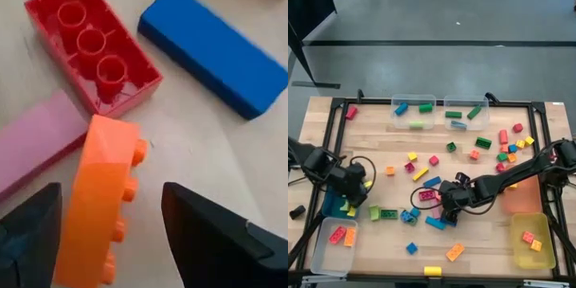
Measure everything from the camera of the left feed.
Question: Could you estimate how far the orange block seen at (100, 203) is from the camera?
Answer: 4.4 inches.

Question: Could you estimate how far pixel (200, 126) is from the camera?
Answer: 6.1 inches.

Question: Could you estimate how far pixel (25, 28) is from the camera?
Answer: 6.0 inches.

